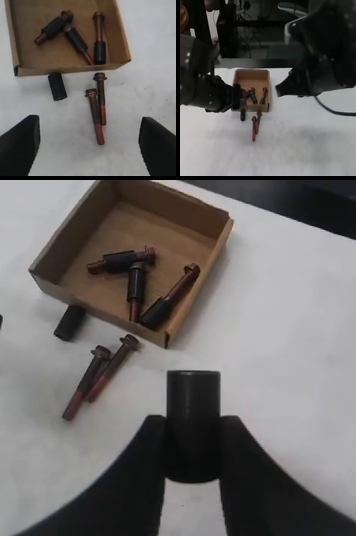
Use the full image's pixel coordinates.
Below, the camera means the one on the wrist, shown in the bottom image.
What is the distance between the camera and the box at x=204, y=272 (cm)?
35.7 cm.
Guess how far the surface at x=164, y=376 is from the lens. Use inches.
14.3 in.
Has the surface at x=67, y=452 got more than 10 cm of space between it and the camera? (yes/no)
Yes.
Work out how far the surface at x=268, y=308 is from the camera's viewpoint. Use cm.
39.1 cm.
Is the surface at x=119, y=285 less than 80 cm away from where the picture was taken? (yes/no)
Yes.
